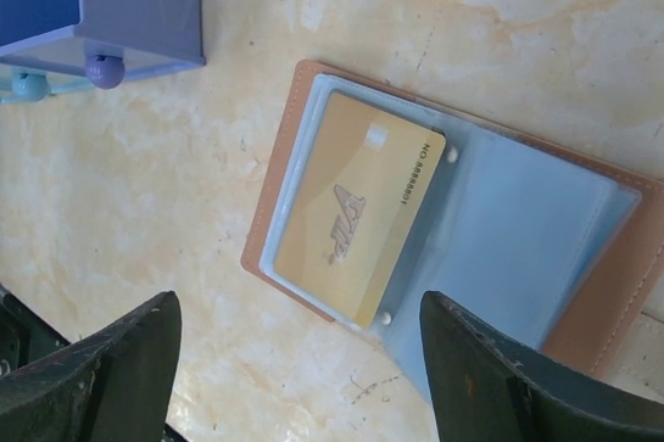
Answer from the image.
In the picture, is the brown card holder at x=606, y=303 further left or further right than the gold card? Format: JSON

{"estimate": "right"}

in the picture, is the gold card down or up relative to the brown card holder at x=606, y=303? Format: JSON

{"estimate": "up"}

